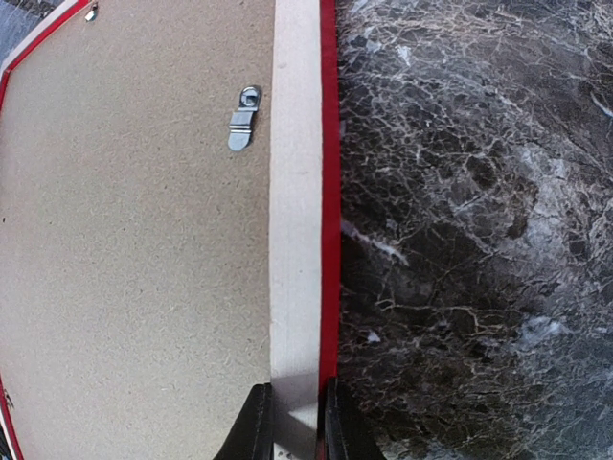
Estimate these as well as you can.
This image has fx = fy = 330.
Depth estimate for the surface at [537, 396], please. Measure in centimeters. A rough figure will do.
8 cm
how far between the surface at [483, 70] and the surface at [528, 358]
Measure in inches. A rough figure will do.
4 in
